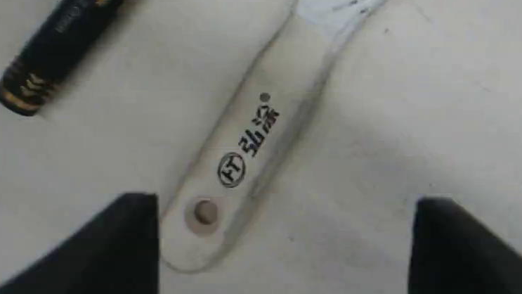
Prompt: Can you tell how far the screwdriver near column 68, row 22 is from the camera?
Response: 225 mm

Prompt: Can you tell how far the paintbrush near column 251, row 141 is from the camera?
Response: 224 mm

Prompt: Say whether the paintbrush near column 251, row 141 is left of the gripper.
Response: yes

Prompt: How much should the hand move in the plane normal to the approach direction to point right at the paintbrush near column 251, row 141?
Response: 11 mm to the left, 25 mm down

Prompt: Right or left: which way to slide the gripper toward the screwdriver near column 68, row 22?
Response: left

